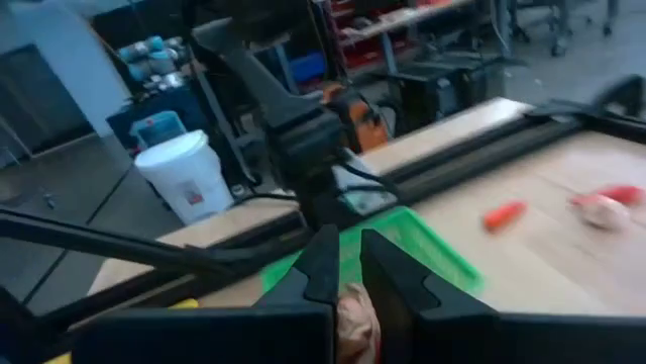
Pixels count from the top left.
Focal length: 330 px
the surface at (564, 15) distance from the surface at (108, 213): 15 ft
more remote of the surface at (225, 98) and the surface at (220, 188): the surface at (225, 98)
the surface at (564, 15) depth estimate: 10 ft
